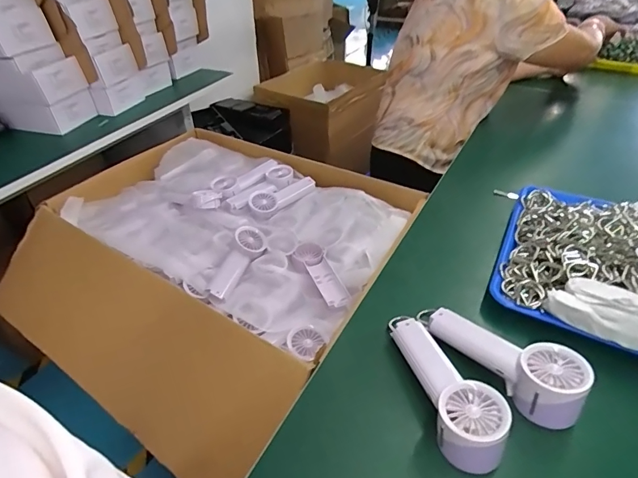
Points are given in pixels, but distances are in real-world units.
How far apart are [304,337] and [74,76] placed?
85.6cm

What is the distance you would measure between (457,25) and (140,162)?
802 mm

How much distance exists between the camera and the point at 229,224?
0.801 metres

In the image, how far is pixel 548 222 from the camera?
64.0 cm

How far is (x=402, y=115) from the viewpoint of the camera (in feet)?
3.429

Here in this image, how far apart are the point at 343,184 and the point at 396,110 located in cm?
29.7

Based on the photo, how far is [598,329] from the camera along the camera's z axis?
1.605 ft

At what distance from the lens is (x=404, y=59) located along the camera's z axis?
1.030m

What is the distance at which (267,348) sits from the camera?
52.4 cm

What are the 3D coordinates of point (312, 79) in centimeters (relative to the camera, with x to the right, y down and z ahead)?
(-3.6, -78.7, 195.7)

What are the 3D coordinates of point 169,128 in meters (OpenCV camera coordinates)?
(-0.532, -0.389, 1.377)

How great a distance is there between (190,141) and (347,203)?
453mm

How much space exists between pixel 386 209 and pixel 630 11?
1848mm

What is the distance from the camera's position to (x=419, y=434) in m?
0.441

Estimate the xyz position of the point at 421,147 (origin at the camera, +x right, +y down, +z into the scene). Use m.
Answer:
(0.259, -0.235, 1.041)

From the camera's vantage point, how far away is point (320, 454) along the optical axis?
0.429 m

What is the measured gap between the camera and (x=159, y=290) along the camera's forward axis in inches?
22.71

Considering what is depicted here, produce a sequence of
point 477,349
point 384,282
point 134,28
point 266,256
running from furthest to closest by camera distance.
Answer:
point 134,28 > point 266,256 > point 384,282 > point 477,349

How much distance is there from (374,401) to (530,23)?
2.897ft

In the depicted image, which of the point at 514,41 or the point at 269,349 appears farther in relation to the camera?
the point at 514,41

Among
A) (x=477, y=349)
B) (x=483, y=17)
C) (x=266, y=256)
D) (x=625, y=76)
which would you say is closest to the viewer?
(x=477, y=349)

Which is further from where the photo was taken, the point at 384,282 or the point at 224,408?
the point at 384,282

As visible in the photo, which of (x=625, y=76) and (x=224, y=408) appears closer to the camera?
(x=224, y=408)
